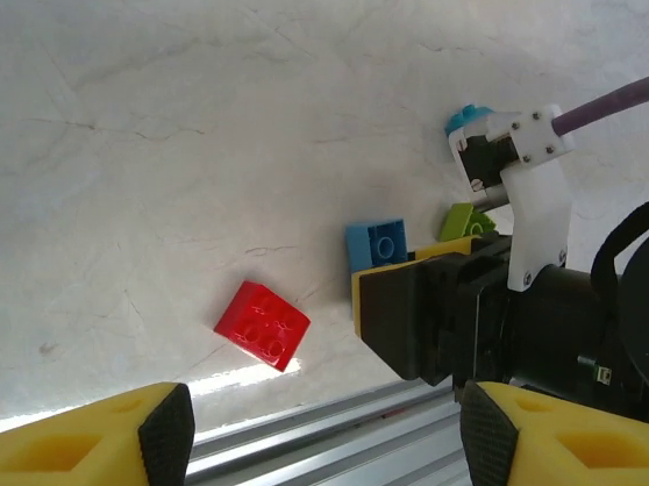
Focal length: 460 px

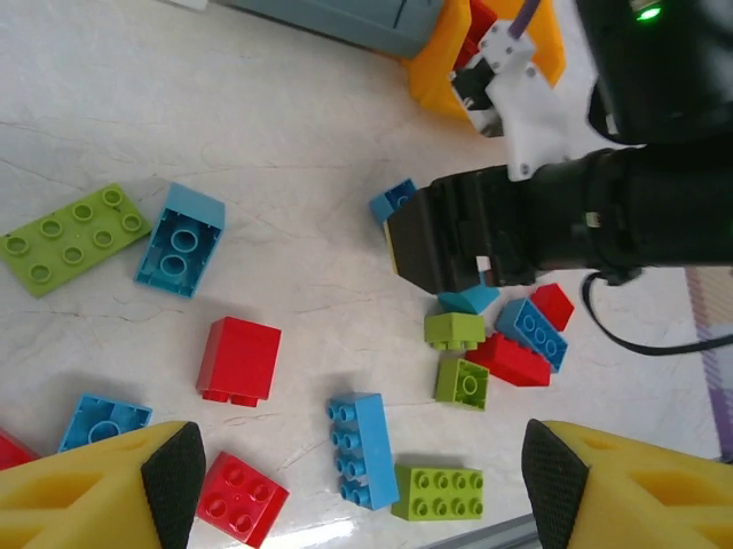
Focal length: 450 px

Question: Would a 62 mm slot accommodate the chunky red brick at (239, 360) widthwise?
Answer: yes

